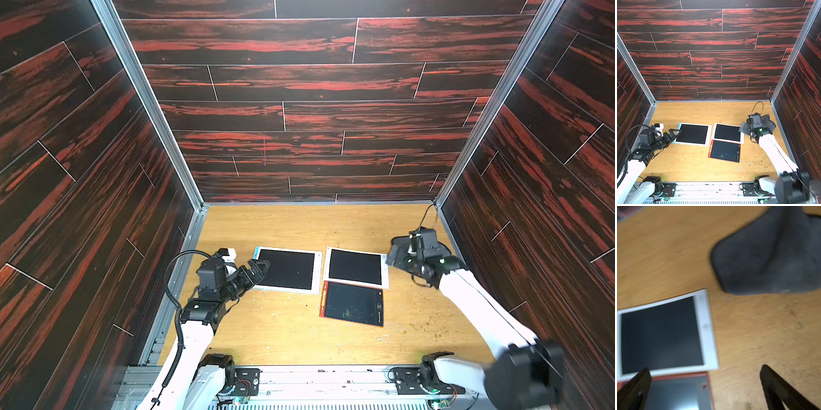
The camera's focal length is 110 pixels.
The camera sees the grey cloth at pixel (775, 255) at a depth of 22.3 cm.
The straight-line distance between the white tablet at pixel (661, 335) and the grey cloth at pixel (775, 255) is 27.1 cm.
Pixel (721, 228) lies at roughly 27.4 cm from the camera.
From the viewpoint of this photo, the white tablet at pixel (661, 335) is 23.9 cm away.
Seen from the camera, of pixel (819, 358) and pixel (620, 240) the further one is pixel (620, 240).
